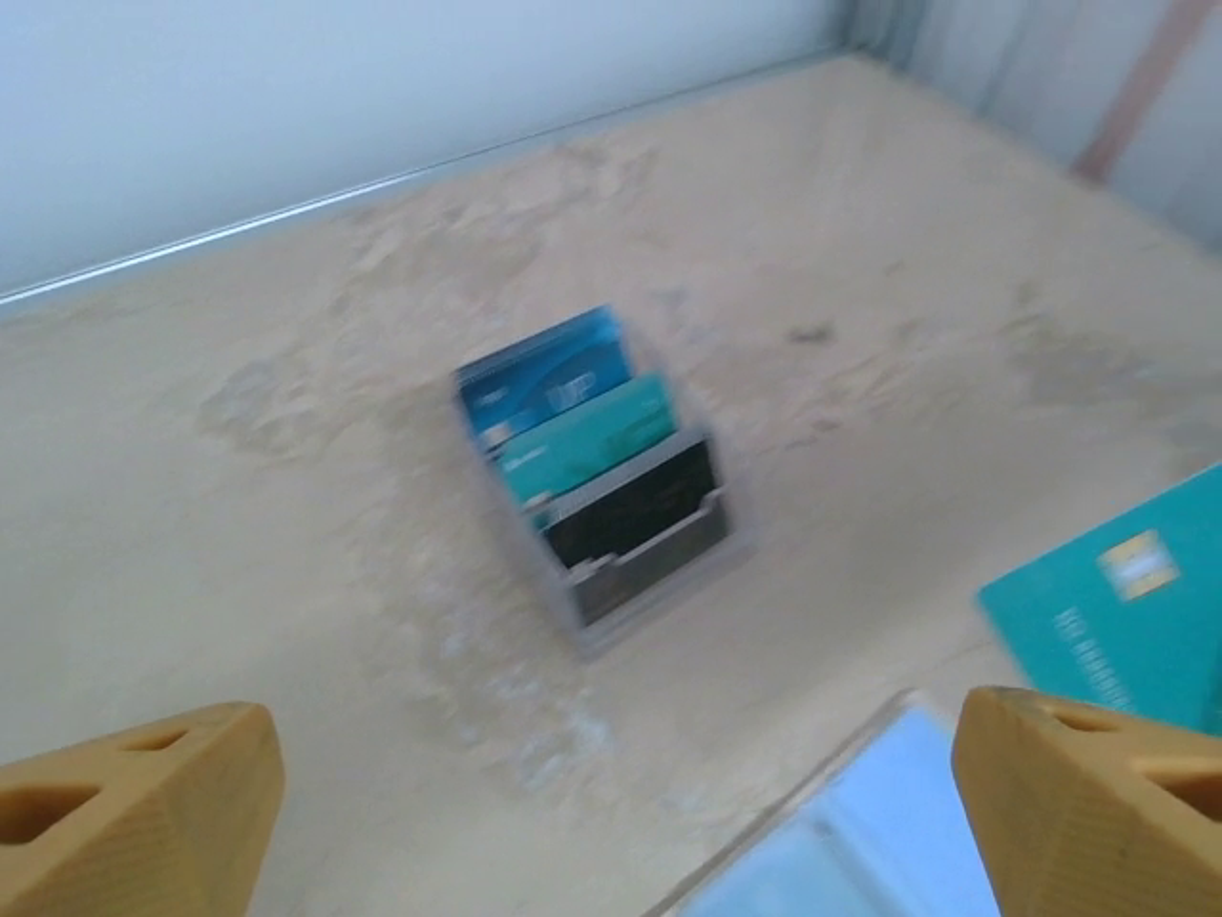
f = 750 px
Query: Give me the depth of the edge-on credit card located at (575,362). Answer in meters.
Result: About 0.356 m
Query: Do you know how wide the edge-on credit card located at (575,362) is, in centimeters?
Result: About 3.6 cm
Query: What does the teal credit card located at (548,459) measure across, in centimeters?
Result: About 3.3 cm
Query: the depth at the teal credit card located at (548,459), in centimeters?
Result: About 33.6 cm
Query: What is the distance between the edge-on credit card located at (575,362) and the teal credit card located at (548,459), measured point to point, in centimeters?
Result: About 5.2 cm
